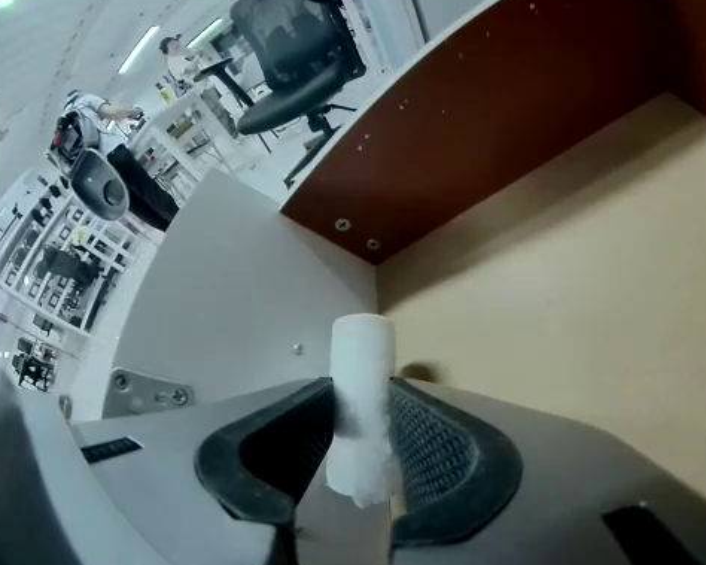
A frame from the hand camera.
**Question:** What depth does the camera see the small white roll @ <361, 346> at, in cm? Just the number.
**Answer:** 11.0

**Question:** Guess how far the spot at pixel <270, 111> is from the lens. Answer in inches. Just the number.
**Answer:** 27.6

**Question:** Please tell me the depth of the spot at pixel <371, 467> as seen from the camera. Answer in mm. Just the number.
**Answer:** 102

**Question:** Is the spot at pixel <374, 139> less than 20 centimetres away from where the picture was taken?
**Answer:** Yes

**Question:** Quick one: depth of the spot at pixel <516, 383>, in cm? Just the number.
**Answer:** 8.8

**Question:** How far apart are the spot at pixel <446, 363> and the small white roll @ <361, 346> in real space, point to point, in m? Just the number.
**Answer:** 0.052

